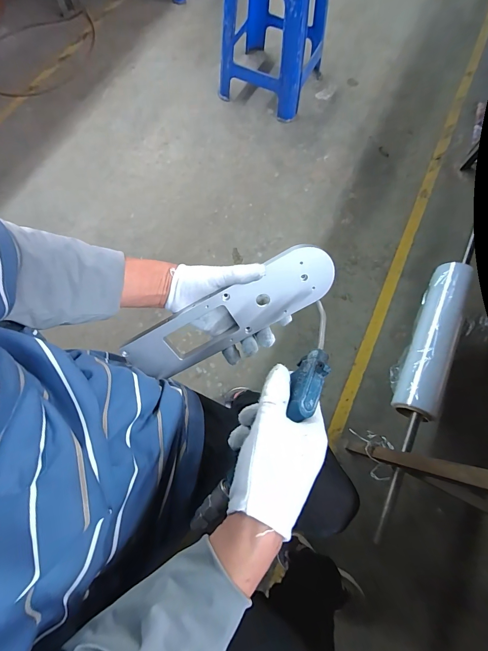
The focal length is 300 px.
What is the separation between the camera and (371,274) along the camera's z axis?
3.370ft

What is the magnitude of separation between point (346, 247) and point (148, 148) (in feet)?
2.800

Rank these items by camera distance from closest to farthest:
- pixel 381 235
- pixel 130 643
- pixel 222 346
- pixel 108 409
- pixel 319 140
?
pixel 130 643 < pixel 108 409 < pixel 222 346 < pixel 381 235 < pixel 319 140

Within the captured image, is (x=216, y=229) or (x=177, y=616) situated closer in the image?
(x=177, y=616)

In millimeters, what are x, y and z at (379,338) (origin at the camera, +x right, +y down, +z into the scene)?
(427, 41, 964)

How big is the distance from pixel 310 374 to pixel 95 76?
1678 mm

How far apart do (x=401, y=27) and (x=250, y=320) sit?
148.3 cm

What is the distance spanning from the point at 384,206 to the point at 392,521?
981 mm

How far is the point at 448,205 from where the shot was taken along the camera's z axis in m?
1.022

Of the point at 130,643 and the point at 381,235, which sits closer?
the point at 130,643

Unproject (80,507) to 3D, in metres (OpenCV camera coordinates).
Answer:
(-0.136, 0.152, 0.254)

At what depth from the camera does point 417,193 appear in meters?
1.068

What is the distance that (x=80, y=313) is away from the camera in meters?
0.350

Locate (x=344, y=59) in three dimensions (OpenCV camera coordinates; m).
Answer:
(0.397, -1.047, 1.201)

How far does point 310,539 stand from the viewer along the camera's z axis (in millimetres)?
807

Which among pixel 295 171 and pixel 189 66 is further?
pixel 189 66

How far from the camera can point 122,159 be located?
1169mm

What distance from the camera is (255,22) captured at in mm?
1154

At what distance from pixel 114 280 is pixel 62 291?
0.183 ft

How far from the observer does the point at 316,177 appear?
1.136 m

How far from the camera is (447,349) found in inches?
30.66

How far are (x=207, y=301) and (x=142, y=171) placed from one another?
1002mm

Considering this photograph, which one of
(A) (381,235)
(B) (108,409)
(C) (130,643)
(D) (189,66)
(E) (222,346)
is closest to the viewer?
(C) (130,643)
